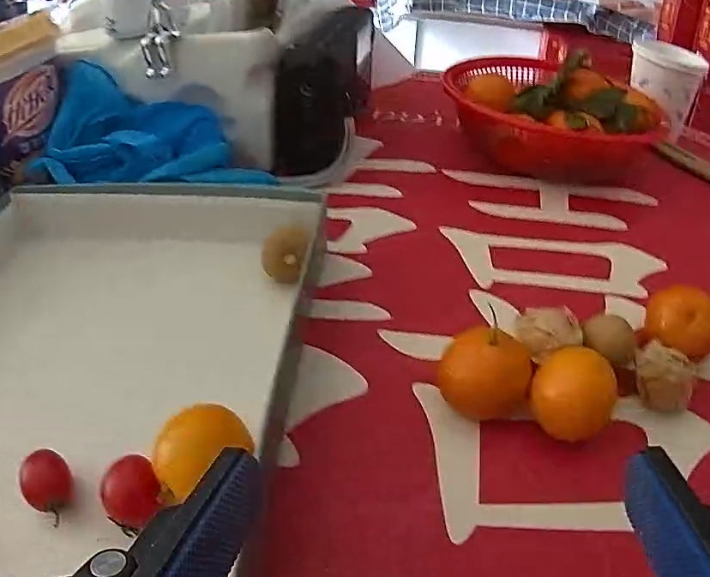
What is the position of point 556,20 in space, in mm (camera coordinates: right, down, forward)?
(558, -802, 1325)

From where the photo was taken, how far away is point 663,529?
0.256ft

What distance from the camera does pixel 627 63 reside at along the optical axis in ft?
3.86

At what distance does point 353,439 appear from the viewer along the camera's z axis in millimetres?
193

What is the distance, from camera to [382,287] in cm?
25.8

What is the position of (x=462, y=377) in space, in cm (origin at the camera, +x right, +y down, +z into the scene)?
(3.8, 3.2, 18.4)

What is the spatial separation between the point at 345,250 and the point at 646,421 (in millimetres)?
172

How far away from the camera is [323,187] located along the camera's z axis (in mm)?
334

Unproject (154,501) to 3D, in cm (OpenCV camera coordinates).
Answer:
(-6.7, 6.6, 15.2)

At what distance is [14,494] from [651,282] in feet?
1.06

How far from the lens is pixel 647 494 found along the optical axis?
87mm

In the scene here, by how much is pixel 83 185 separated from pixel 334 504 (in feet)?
0.74

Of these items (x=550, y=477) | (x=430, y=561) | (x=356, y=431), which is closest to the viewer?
(x=430, y=561)

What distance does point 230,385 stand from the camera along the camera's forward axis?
8.25 inches

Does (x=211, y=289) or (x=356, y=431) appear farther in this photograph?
(x=211, y=289)

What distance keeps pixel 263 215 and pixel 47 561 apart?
191 millimetres

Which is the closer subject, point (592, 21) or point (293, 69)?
point (293, 69)

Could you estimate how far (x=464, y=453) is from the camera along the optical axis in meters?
0.19

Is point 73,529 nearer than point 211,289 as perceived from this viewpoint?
Yes

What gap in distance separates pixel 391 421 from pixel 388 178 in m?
0.19

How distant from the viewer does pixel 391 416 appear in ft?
0.66

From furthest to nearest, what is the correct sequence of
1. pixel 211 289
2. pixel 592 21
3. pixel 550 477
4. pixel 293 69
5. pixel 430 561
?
1. pixel 592 21
2. pixel 293 69
3. pixel 211 289
4. pixel 550 477
5. pixel 430 561

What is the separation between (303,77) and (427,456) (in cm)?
22.2
